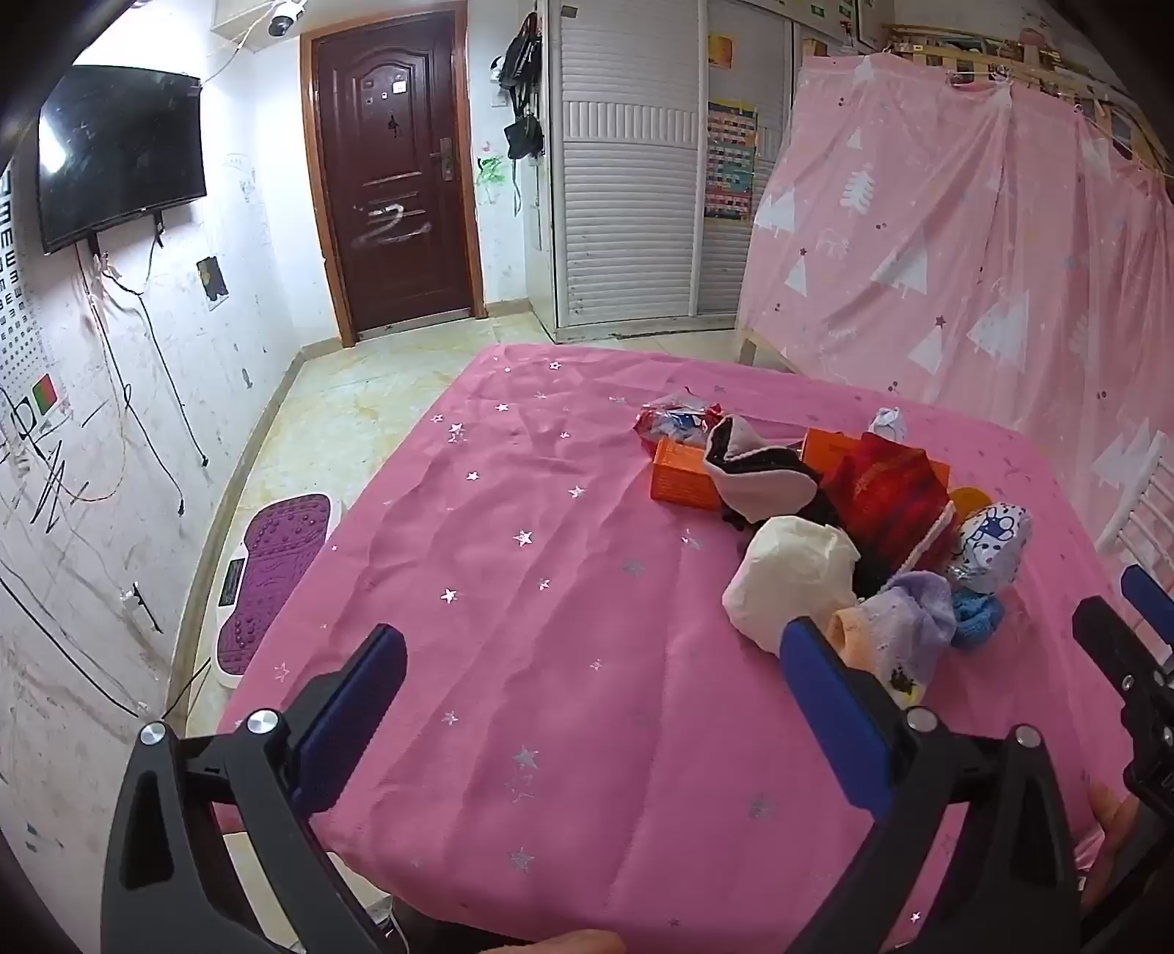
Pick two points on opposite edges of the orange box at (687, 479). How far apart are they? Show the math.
Actual size ≈ 3.2 cm
Opposite edges: (683, 504), (694, 446)
Size in the image = √((694 - 683)² + (504 - 446)²) = 59 px
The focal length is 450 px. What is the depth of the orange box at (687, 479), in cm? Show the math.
Depth = focal length · actual size / size in the image = 450 · 3.2 / 59 = 24.4 cm
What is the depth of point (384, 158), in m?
1.76
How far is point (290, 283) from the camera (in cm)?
197.4
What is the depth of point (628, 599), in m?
0.20
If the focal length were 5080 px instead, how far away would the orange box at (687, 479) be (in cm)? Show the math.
Depth = focal length · actual size / size in the image = 5080 · 3.2 / 59 = 275.5 cm
